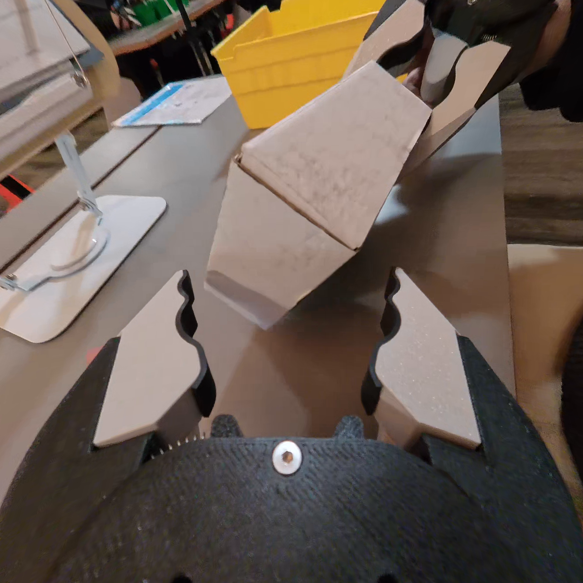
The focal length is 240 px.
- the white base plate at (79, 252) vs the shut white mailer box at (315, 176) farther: the white base plate
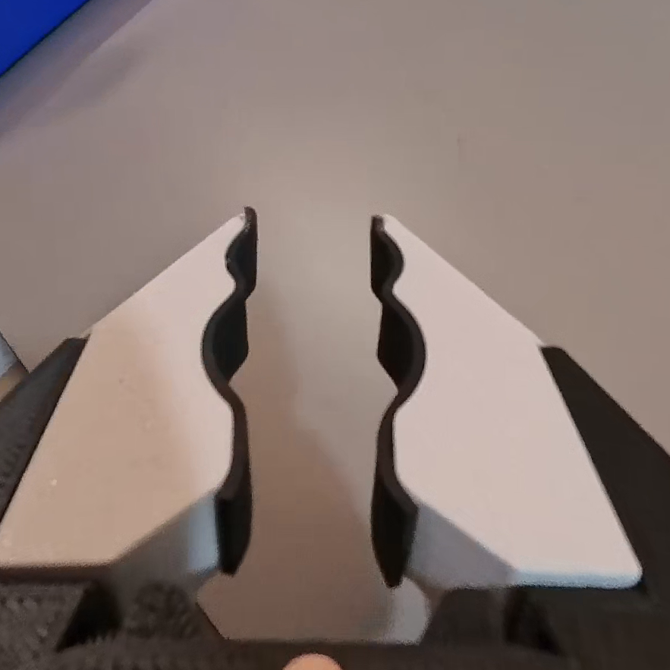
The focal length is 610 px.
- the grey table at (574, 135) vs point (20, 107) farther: point (20, 107)
